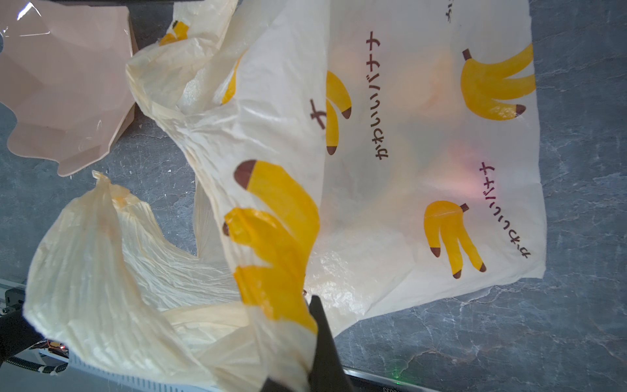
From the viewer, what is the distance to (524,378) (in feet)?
0.777

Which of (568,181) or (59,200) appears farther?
(59,200)

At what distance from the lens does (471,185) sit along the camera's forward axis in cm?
18.9

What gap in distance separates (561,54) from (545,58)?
0.012 meters

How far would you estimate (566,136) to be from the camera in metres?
0.209

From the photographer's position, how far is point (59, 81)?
1.060ft

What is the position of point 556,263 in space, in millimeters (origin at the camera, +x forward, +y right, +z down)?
(221, 250, 71)

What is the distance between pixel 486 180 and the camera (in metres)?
0.187

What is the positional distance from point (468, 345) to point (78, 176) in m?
0.595

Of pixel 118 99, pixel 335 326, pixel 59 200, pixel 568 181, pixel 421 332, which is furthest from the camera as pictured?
pixel 59 200

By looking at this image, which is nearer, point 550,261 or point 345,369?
point 550,261

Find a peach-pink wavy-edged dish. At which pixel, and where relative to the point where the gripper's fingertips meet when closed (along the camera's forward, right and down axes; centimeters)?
(64, 85), offset (23.1, -36.0, -19.2)

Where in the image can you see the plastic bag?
(390,170)

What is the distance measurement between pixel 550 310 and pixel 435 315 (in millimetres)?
108

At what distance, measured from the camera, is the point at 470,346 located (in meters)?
0.248

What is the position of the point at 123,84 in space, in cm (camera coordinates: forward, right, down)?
(31.4, -26.4, -13.8)

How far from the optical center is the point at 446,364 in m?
0.253

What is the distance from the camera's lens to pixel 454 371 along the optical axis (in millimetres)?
249

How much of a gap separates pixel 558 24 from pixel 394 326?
0.331m
